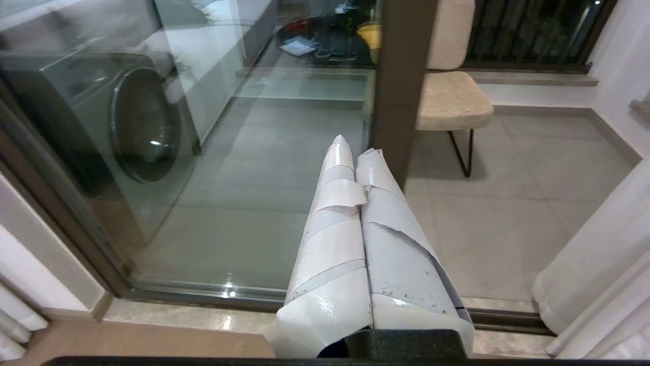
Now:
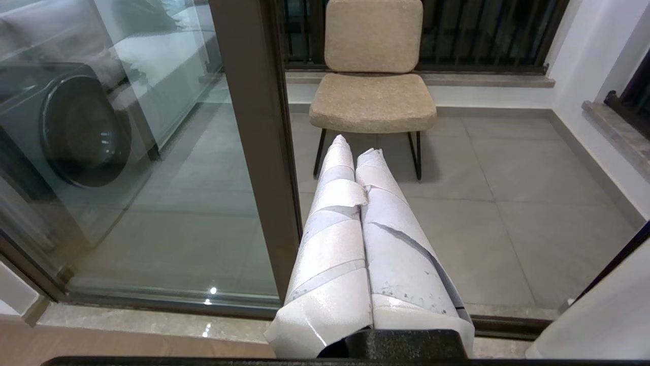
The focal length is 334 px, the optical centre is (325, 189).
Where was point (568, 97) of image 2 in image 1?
[612, 96]
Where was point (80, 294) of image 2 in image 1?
[144, 290]
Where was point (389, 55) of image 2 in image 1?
[436, 51]
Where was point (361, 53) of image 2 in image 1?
hidden
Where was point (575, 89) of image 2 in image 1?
[620, 88]
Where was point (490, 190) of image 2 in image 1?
[539, 189]
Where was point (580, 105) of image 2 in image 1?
[627, 104]
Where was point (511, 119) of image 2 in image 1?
[549, 118]
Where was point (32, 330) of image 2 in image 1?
[100, 326]
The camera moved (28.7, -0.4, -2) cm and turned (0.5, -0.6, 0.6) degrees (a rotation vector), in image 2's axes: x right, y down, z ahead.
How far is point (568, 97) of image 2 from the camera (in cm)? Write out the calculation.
Match in image 1: (612, 96)
Lens distortion: small
With the camera's turn undone = (612, 96) rotated by (-0.5, 0.6, -0.6) degrees = (616, 95)
Parallax in x = 616 − 568 = 48 px
Pixels from centre = 616 − 325 = 291 px
Depth = (focal length × move right − pixels from centre × move ahead) ÷ parallax = (334 × 28.7 − 291 × (-2)) ÷ 48 = (9585.8 − (-582)) ÷ 48 = 10167.8 ÷ 48 = 211.8 cm
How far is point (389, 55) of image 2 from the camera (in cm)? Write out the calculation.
Match in image 1: (436, 51)
Lens distortion: small
With the camera's turn undone = (436, 51) rotated by (-0.5, 0.6, -0.6) degrees = (438, 53)
Parallax in x = 438 − 389 = 49 px
Pixels from centre = 438 − 325 = 113 px
Depth = (focal length × move right − pixels from centre × move ahead) ÷ parallax = (334 × 28.7 − 113 × (-2)) ÷ 49 = (9585.8 − (-226)) ÷ 49 = 9811.8 ÷ 49 = 200.2 cm
